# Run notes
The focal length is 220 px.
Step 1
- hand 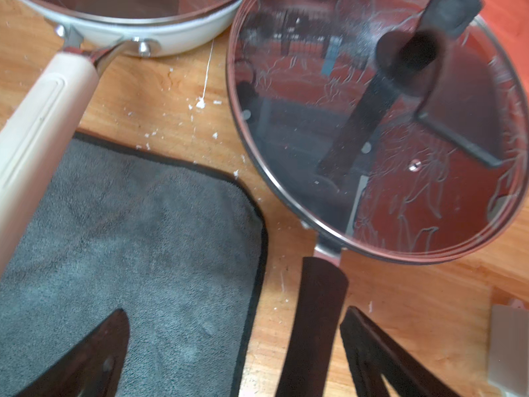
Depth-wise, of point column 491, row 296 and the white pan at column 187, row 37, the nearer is the white pan at column 187, row 37.
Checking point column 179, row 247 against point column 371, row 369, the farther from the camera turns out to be point column 179, row 247.
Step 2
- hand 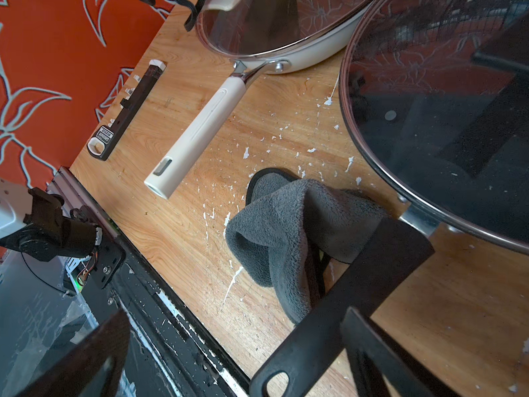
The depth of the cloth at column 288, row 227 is 18.5 centimeters.
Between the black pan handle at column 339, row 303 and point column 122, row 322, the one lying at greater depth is the black pan handle at column 339, row 303.
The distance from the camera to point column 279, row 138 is 35.0 centimeters.
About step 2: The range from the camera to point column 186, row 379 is 28.3 centimeters.
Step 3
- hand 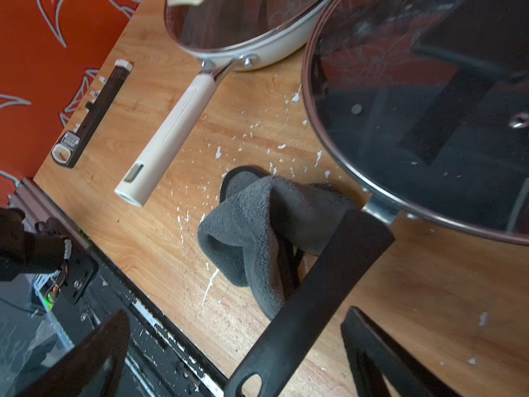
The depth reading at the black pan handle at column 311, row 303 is 16.0 centimeters.
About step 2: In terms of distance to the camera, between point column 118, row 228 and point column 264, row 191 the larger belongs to point column 118, row 228.
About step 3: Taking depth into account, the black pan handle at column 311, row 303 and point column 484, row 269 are 17.9 centimeters apart.
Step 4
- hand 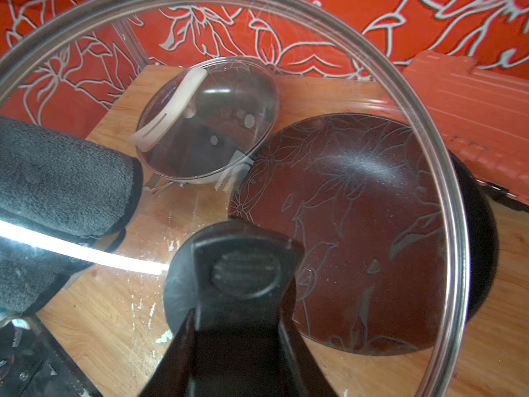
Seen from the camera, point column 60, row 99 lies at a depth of 57.9 centimeters.
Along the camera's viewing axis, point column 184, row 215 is 44.2 centimeters out.
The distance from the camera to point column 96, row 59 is 63.9 centimeters.
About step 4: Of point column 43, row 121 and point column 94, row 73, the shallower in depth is point column 43, row 121.
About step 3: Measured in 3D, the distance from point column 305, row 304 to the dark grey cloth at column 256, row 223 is 6.4 centimeters.
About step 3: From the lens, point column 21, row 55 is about 43.9 centimeters away.
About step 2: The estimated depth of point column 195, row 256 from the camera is 33.3 centimeters.
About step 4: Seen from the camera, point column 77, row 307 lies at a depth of 39.1 centimeters.
